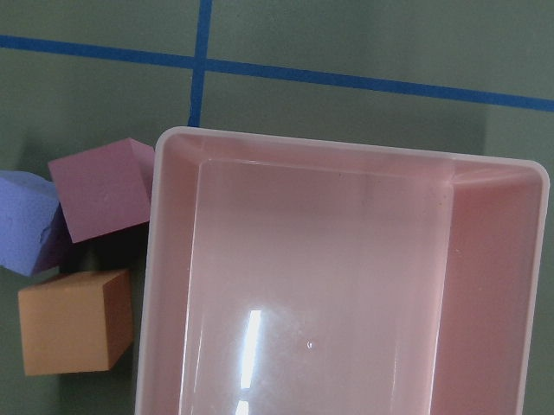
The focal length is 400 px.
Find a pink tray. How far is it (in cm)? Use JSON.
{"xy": [346, 286], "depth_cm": 35.1}
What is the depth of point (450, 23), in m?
0.346
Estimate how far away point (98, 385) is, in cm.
34.9
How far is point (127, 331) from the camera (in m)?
0.333
